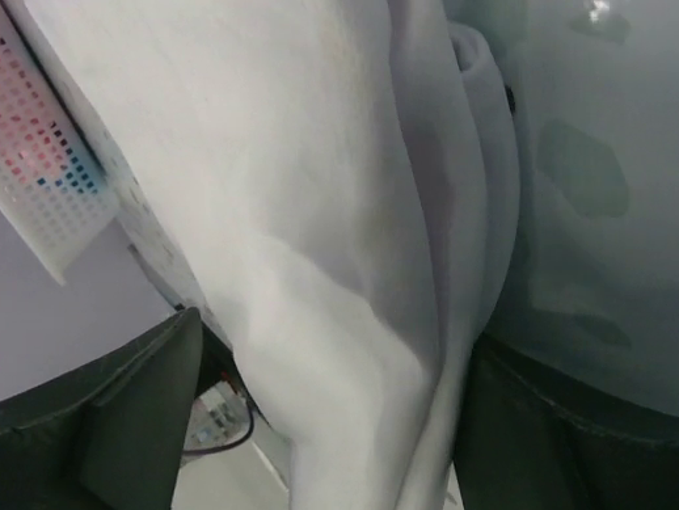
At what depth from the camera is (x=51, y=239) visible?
1.692 ft

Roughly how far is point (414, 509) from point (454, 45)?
0.109 m

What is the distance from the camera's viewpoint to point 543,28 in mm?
77

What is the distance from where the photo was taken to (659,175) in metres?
0.076

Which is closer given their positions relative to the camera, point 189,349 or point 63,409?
point 63,409

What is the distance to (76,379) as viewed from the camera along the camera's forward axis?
0.090m

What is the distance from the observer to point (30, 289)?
762 millimetres

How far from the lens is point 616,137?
7.7 centimetres

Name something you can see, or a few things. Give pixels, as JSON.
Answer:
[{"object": "cloth", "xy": [271, 171]}]

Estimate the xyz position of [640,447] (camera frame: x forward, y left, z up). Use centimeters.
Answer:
(5.5, -3.2, -2.0)

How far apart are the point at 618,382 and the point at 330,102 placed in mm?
82

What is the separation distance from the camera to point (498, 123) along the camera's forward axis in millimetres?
90

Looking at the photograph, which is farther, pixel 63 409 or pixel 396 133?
pixel 396 133

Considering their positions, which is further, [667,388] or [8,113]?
[8,113]

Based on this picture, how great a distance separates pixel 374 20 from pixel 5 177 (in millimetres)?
491

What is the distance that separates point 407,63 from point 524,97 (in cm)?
2.1

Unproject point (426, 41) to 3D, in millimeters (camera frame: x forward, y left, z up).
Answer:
(86, -14, 36)

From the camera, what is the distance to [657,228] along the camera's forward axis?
8.1cm
